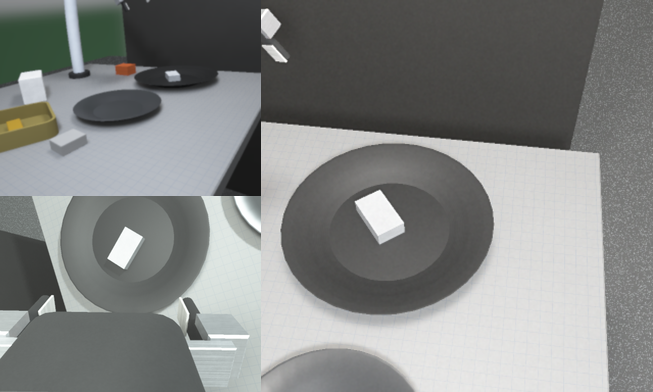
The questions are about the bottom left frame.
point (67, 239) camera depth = 0.405 m.
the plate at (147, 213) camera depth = 0.375 m.
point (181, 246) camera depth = 0.359 m.
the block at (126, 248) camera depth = 0.370 m.
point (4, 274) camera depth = 0.742 m.
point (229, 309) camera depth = 0.352 m.
